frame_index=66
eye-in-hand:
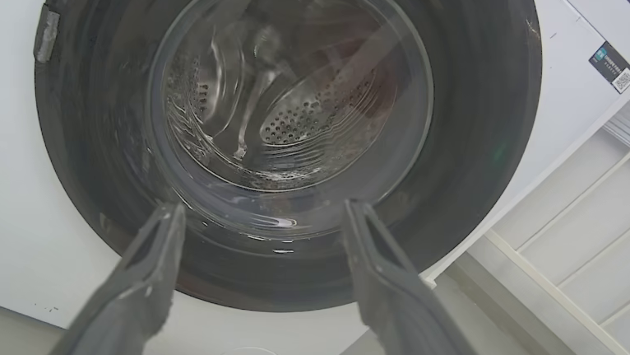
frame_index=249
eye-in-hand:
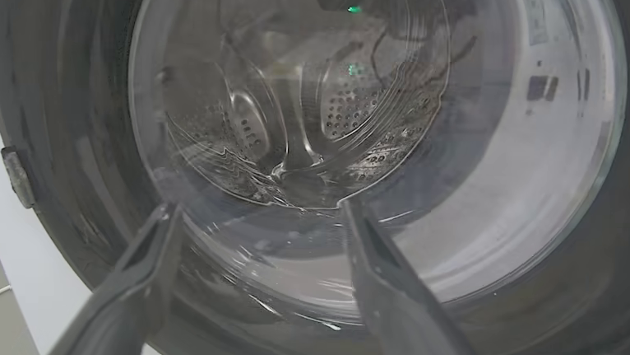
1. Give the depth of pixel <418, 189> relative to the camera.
0.438 m.
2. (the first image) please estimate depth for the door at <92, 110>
0.383 m.
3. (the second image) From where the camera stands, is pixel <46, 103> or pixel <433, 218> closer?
Pixel <46, 103>.
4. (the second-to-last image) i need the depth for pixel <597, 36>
0.451 m.
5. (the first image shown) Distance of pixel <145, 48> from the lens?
0.382 m.
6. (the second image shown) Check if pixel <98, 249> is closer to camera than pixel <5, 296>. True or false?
True.
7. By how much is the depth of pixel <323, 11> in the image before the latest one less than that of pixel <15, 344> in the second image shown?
0.257 m.
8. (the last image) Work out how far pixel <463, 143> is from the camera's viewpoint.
0.419 m.
